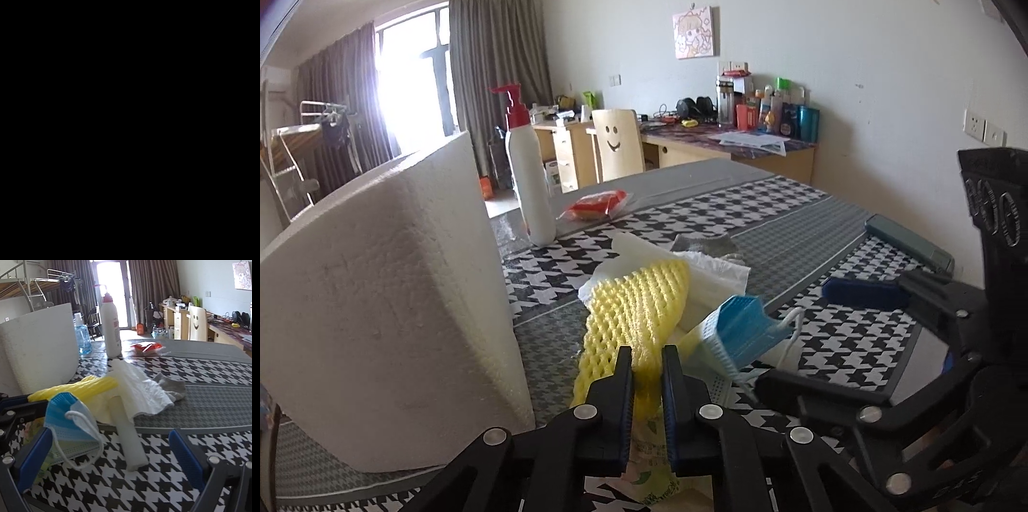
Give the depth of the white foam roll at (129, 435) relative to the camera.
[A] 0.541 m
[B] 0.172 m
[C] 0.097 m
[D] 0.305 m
B
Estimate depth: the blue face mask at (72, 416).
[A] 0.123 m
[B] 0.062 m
A
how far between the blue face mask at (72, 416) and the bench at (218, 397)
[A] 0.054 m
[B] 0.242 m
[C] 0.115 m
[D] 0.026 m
B
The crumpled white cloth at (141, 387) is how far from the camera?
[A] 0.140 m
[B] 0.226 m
B
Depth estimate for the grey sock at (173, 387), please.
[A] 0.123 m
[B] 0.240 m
B
